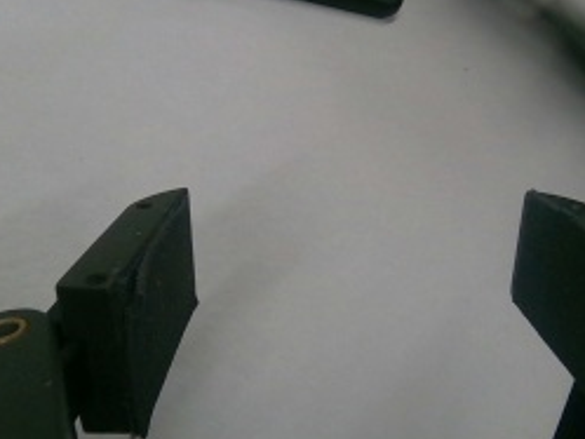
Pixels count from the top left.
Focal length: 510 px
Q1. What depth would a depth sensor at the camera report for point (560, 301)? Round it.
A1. 9 centimeters

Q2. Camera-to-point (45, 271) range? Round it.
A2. 13 centimeters

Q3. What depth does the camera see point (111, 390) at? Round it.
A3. 7 centimeters

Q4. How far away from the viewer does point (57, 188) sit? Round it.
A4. 14 centimeters

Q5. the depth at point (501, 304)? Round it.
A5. 19 centimeters

